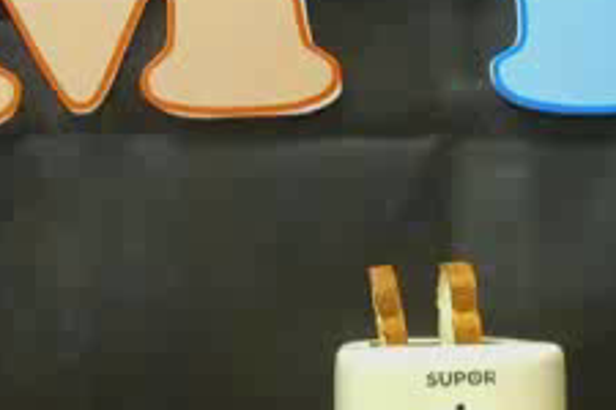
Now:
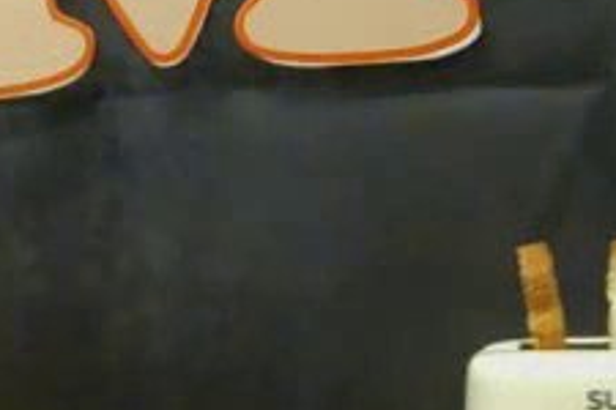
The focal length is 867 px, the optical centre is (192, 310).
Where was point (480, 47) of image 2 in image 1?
[339, 104]
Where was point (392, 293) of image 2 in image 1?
[260, 306]
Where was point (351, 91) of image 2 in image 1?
[233, 138]
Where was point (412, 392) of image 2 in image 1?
[278, 386]
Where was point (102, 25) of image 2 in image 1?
[28, 75]
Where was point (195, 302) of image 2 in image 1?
[97, 311]
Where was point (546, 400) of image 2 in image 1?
[395, 380]
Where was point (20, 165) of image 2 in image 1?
out of view
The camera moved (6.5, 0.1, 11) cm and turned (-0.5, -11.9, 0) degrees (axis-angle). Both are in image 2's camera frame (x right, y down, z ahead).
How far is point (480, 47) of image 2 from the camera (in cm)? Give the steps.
Match in image 1: (339, 104)
Lens distortion: too large to triangulate
Depth ~ 49.7 cm
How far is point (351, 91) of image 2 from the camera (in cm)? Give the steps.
Match in image 1: (233, 138)
Lens distortion: too large to triangulate
Depth ~ 52.2 cm
